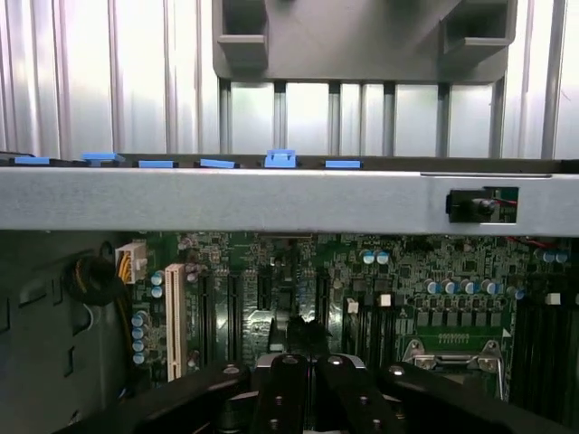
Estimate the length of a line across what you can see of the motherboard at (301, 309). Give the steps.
Actual size ≈ 27.4 cm
Endpoints: (133, 302), (514, 318)
Size in the image = √((514 - 133)² + (318 - 302)²) = 381 px
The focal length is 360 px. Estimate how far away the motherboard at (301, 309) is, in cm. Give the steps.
Depth = focal length · actual size / size in the image = 360 · 27.4 / 381 = 25.9 cm
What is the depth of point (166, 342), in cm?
25.6
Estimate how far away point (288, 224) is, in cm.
9.6
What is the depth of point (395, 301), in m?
0.241
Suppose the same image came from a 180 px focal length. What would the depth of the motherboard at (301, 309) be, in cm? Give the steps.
Depth = focal length · actual size / size in the image = 180 · 27.4 / 381 = 12.9 cm
